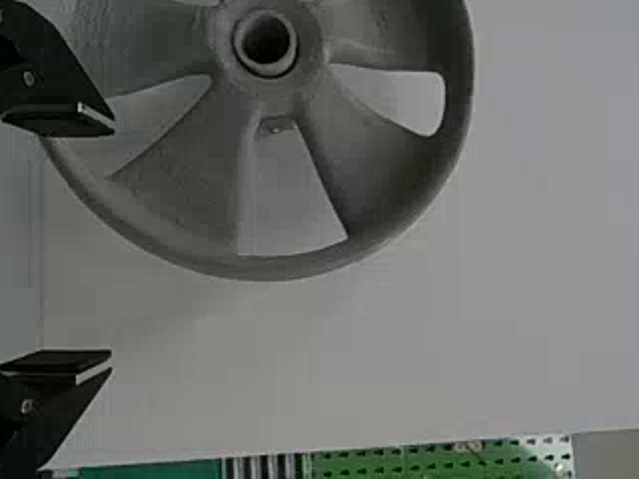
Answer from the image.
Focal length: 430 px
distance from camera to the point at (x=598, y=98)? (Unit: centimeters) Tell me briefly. Roughly 40.1 cm from the viewpoint.
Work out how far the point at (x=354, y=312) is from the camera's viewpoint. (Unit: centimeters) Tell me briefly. Somewhere near 36.9 cm.
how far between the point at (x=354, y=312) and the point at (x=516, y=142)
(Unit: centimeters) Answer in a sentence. It's about 21.0 cm.
